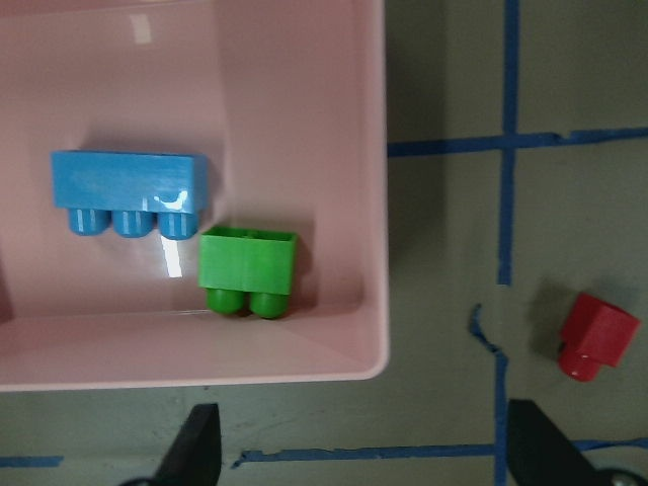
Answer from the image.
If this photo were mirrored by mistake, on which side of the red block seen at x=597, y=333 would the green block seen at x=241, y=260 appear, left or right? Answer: Right.
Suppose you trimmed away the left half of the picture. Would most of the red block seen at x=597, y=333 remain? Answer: Yes.
